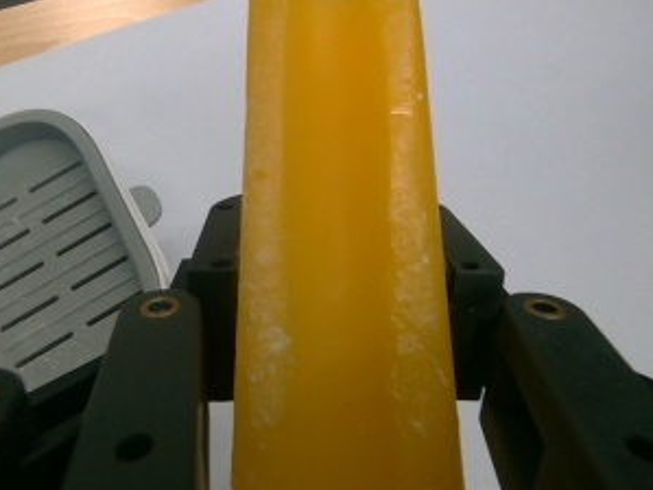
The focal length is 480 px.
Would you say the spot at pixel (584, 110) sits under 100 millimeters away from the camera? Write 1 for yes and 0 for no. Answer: 0
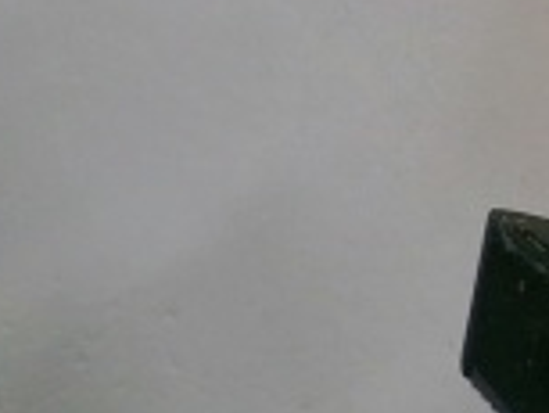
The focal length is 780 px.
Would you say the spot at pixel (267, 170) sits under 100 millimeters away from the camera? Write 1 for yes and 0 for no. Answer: 0
